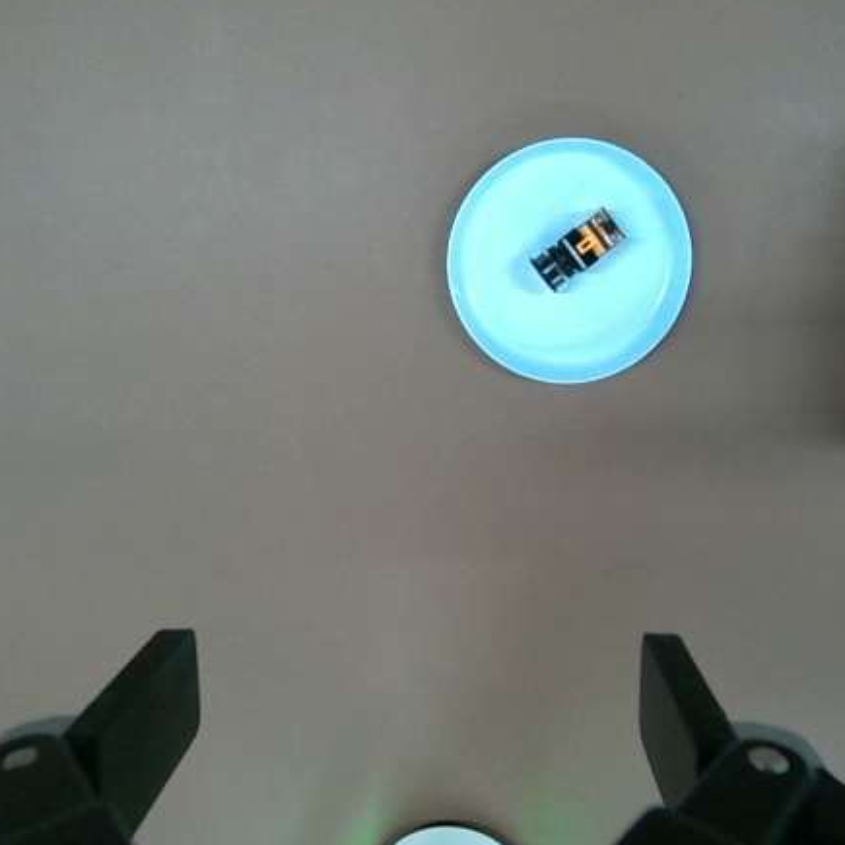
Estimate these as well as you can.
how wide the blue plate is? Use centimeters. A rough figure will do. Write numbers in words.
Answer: nineteen centimetres
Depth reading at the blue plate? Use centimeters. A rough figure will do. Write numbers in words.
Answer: sixty centimetres
